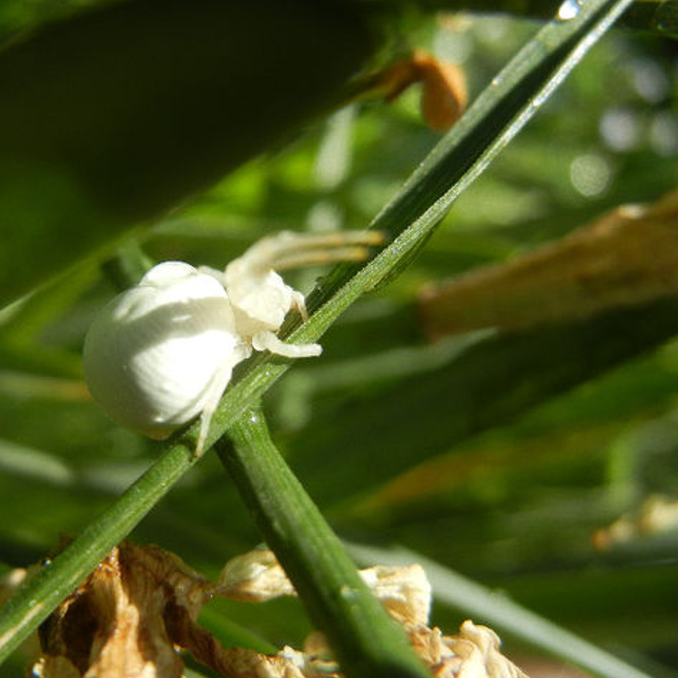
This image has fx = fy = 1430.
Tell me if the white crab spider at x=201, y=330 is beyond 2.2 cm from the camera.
yes
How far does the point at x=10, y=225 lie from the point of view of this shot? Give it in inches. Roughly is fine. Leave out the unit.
2
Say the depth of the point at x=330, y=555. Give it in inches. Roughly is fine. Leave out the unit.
2
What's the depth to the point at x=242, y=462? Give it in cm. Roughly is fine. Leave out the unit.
5
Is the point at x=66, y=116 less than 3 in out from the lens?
yes
